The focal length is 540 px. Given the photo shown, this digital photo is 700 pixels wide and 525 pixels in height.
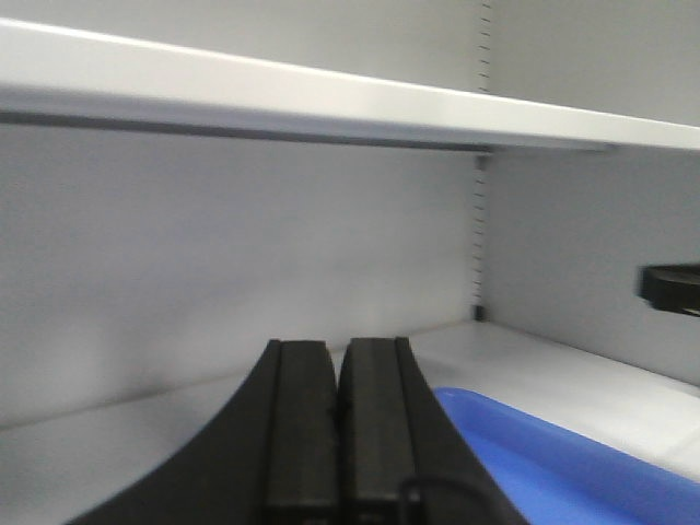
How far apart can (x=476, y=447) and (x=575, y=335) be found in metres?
0.35

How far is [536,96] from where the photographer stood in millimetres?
746

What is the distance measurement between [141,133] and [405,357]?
0.48m

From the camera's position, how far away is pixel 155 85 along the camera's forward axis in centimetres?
17.7

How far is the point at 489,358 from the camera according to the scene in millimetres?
695

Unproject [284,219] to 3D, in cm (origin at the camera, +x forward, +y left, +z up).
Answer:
(63.7, 6.1, 2.3)

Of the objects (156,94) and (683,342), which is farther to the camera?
(683,342)

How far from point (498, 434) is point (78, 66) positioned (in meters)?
0.43

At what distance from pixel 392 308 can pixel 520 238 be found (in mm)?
218

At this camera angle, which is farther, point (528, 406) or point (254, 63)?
point (528, 406)

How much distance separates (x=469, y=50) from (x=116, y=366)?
63.0 centimetres

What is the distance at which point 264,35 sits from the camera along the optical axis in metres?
0.60

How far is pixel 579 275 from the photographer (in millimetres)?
728

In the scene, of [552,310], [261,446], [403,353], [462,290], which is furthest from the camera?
[462,290]

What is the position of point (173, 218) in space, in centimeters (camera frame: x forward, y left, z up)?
(55.7, 16.8, 2.1)

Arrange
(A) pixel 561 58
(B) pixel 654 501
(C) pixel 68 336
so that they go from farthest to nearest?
(A) pixel 561 58 > (C) pixel 68 336 > (B) pixel 654 501

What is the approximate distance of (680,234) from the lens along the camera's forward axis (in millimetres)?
625

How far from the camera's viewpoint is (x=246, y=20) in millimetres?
583

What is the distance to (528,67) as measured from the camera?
75.3 cm

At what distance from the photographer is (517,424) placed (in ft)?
1.50

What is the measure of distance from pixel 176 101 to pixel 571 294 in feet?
2.24

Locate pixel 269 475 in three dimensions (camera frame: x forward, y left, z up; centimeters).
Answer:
(7.1, 0.9, -3.1)

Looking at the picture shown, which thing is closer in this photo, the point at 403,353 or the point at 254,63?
the point at 403,353
